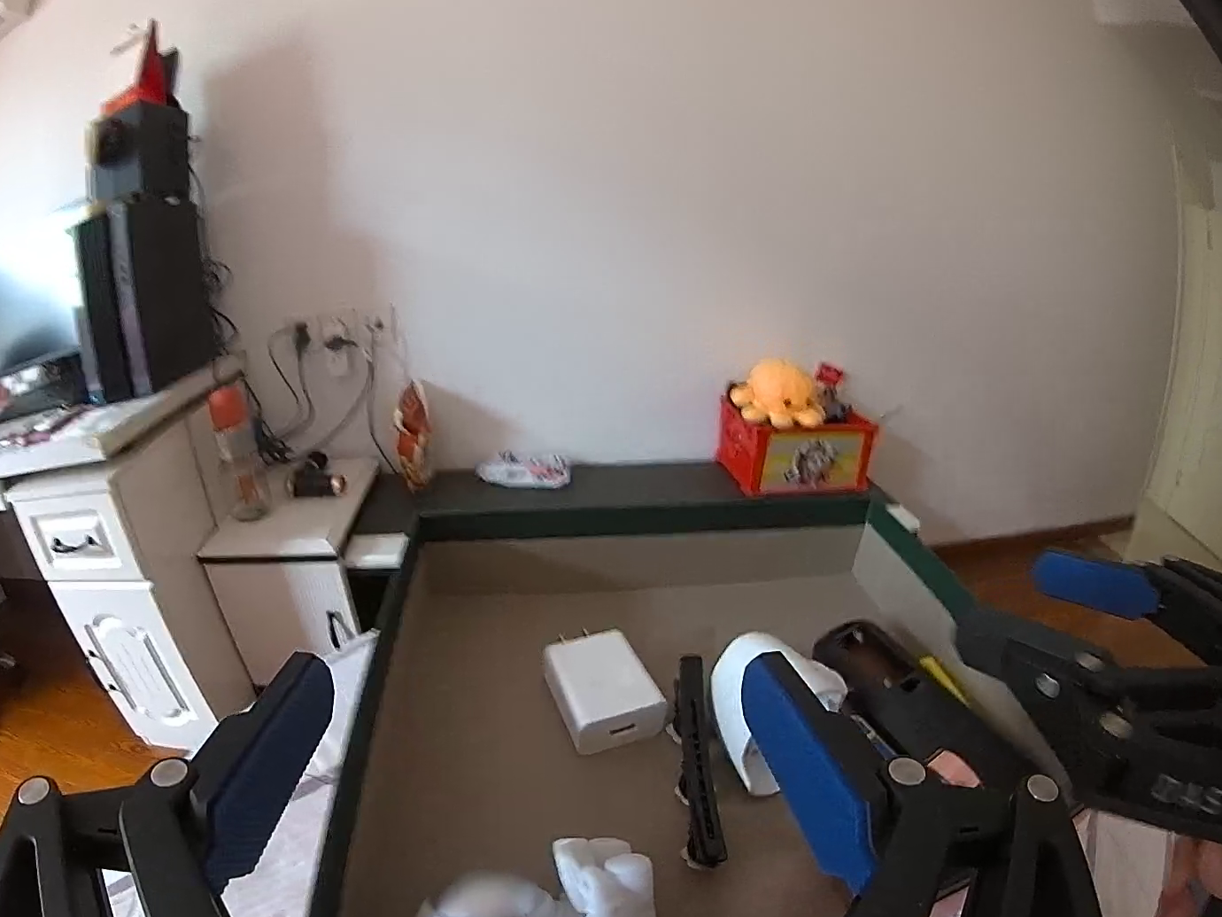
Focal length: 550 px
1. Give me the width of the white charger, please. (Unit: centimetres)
around 4.1 cm
